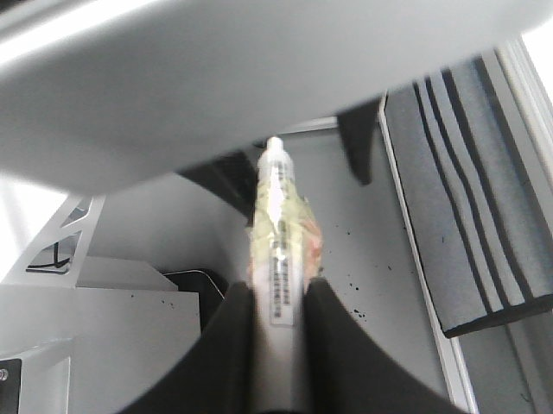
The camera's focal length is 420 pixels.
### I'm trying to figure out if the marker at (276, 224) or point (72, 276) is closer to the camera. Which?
the marker at (276, 224)

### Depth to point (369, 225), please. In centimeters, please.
112 cm

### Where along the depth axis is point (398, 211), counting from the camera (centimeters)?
113 cm

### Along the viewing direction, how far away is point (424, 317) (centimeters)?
101 cm

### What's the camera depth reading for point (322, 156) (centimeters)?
121 cm

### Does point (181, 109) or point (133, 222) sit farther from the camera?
point (133, 222)

